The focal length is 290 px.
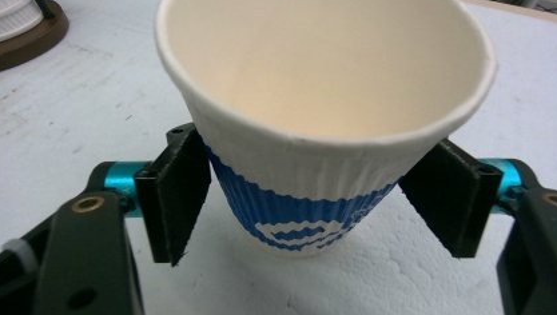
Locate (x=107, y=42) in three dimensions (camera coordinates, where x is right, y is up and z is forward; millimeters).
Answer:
(-134, 91, 227)

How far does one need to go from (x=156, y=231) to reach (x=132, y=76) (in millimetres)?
162

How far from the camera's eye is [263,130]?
1.75 inches

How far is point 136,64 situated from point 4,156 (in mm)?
96

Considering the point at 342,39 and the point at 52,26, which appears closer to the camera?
the point at 342,39

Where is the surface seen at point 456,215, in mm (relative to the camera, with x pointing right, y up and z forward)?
(48, -16, 78)

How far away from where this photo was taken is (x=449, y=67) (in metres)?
0.06

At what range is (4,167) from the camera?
0.15 meters

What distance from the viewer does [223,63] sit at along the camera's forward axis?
84 millimetres

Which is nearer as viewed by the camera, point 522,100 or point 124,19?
point 522,100

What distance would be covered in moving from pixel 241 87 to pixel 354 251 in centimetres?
8.4

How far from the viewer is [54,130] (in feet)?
0.55

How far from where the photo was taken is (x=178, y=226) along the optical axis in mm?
80

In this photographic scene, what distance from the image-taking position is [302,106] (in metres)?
0.10

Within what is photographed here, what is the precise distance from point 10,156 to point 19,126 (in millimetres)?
24

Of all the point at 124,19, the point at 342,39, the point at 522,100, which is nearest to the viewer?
the point at 342,39

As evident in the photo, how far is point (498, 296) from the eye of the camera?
0.12 meters
